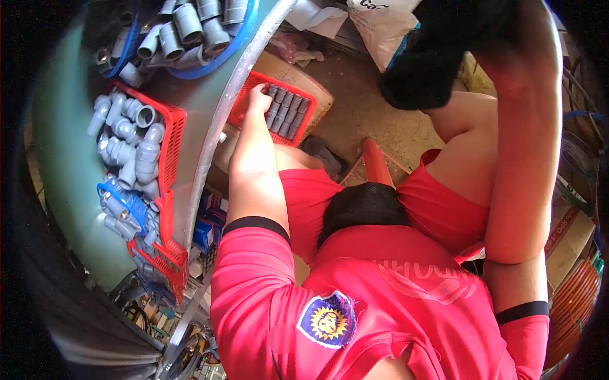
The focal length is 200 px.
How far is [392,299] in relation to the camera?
172mm

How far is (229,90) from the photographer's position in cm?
23.3

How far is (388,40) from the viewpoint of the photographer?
0.67m

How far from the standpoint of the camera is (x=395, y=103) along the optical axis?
79.0 centimetres

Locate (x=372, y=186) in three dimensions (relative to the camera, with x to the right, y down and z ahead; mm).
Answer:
(116, -17, 382)

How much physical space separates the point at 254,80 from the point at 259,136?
32.3 centimetres

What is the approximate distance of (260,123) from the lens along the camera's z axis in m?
0.45

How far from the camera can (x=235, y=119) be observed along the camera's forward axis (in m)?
0.62

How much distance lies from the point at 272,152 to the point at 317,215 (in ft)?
0.56

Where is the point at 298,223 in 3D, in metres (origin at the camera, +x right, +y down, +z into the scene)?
(-0.036, 0.062, 0.427)

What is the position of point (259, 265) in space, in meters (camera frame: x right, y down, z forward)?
(-0.061, 0.077, 0.196)

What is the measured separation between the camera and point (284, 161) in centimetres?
49.2

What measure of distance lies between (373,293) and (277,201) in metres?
0.20

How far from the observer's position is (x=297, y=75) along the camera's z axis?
0.57m

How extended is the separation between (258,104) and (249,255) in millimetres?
429

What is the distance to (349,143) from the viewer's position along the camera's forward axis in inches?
33.44
